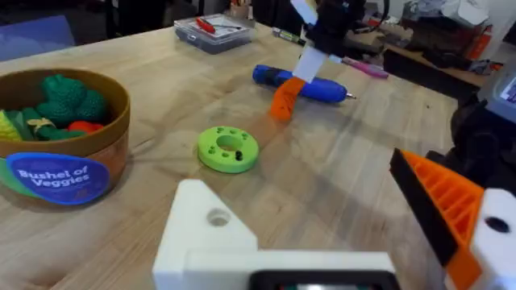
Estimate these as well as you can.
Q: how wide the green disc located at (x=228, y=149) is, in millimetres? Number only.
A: 86
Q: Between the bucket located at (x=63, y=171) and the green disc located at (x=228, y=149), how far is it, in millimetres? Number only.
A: 219
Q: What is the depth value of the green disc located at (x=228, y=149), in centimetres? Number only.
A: 43.8
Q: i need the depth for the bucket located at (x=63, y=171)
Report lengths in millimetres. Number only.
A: 265
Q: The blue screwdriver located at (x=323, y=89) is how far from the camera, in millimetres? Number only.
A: 617
